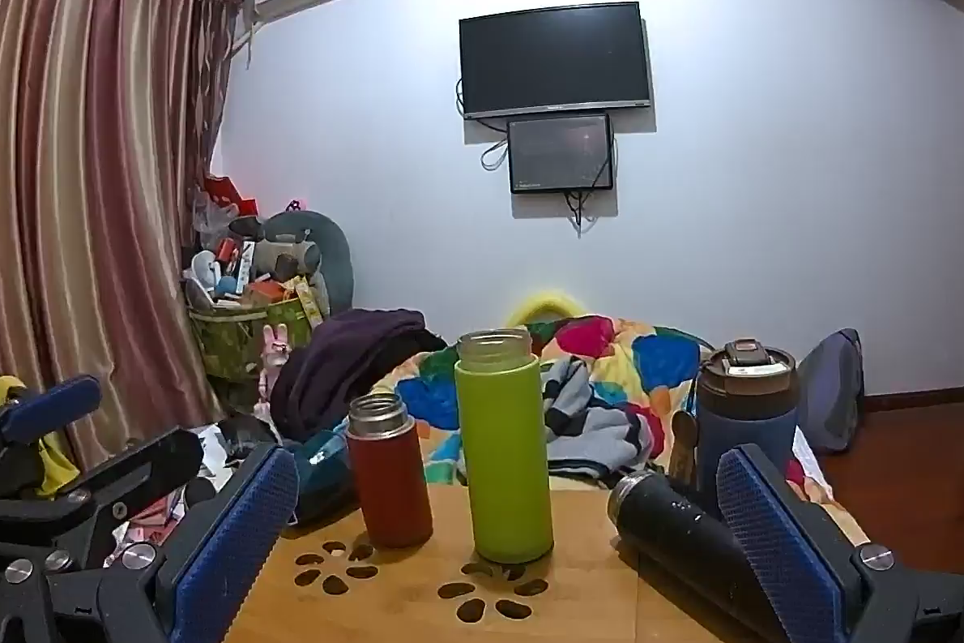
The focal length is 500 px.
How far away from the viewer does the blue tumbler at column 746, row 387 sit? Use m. 0.311 m
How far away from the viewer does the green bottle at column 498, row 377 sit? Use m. 0.338 m
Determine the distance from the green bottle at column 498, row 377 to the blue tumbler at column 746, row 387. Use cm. 17.2 cm
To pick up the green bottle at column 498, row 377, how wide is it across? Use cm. 6.0 cm
